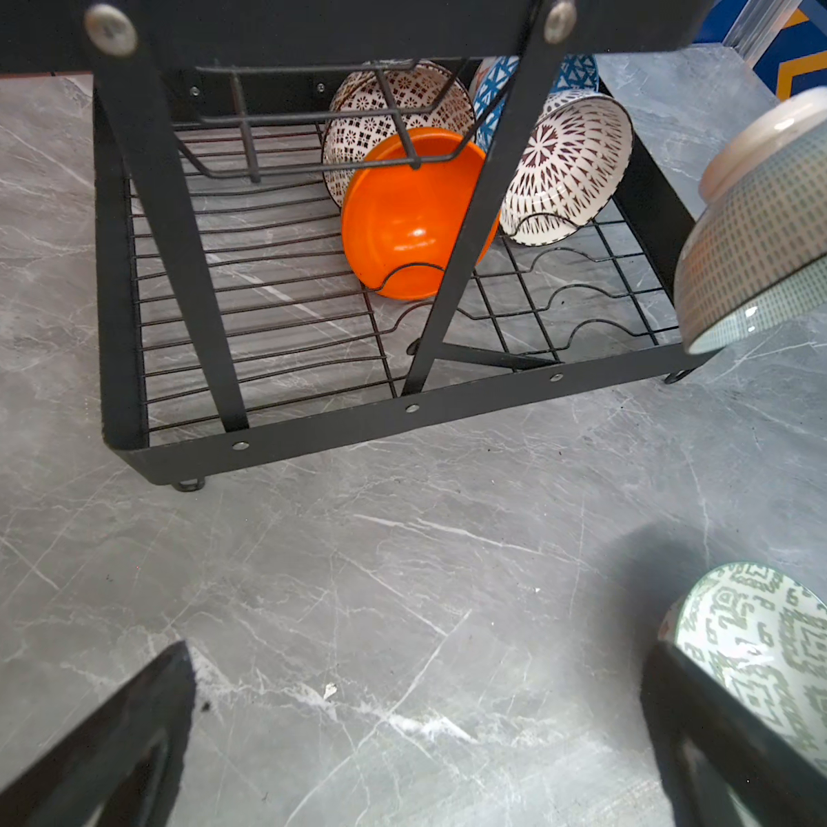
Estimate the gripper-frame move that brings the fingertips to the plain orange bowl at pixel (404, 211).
In the tool frame, the plain orange bowl at pixel (404, 211) is offset from the fingertips by 0.008 m left, 0.055 m up and 0.295 m forward.
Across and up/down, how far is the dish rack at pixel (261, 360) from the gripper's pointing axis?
To center the dish rack at pixel (261, 360) on the tool axis, the gripper moves 0.109 m left and 0.033 m down.
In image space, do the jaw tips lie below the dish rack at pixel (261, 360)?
Yes.
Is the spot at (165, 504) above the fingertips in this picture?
Yes.
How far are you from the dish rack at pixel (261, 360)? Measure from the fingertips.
The gap from the gripper tips to the dish rack at pixel (261, 360) is around 0.272 m.
